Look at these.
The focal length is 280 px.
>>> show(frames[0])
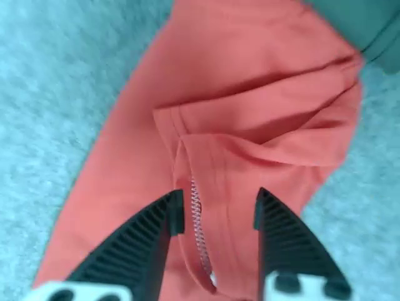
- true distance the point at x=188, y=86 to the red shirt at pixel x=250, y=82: 0.04 m
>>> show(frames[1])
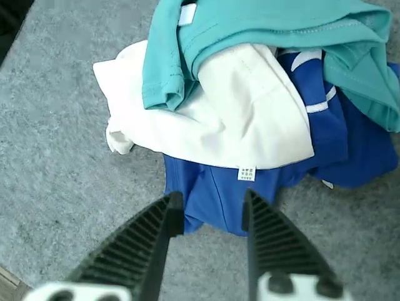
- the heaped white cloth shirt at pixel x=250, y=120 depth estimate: 0.21 m
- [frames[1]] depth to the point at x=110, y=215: 0.30 m
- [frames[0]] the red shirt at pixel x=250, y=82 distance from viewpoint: 0.16 m
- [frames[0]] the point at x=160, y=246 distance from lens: 0.10 m
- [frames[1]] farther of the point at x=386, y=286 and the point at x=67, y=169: the point at x=67, y=169
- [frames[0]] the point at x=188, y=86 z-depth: 0.17 m
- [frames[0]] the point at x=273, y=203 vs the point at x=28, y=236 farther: the point at x=28, y=236
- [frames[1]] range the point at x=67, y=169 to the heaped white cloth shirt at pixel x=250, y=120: 0.21 m
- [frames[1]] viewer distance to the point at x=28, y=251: 0.31 m
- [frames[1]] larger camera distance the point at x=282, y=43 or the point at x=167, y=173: the point at x=167, y=173
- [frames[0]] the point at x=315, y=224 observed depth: 0.18 m
